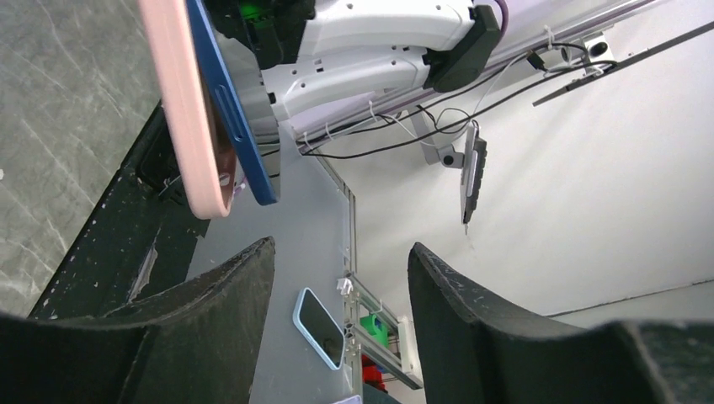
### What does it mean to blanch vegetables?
Boil briefly, then chill in ice water.

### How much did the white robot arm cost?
Can't tell from the photo.

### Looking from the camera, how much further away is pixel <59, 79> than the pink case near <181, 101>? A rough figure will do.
25 cm

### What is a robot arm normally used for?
It is used to move and handle objects automatically.

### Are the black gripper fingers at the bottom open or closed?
Open.

